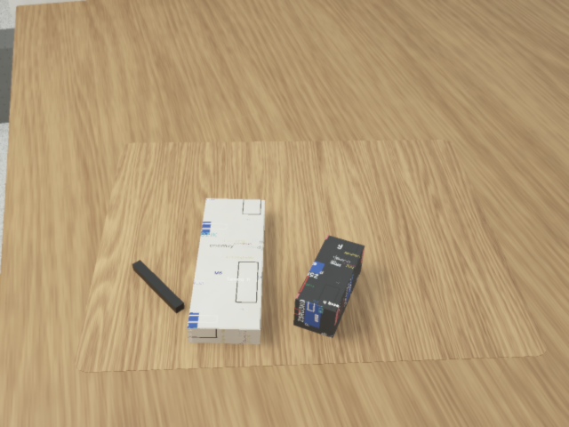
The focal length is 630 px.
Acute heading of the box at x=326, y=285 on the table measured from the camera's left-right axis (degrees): 69
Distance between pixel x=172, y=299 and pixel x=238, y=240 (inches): 3.5
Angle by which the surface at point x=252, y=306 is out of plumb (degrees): 90
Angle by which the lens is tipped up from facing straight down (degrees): 49
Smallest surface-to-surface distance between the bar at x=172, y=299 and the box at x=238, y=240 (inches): 0.3
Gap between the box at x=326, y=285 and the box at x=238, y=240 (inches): 1.2
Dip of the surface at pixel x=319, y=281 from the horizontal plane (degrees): 0
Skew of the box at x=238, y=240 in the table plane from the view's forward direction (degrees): 2
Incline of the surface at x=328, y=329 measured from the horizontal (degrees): 90
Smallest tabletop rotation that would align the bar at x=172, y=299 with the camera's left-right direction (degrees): 47
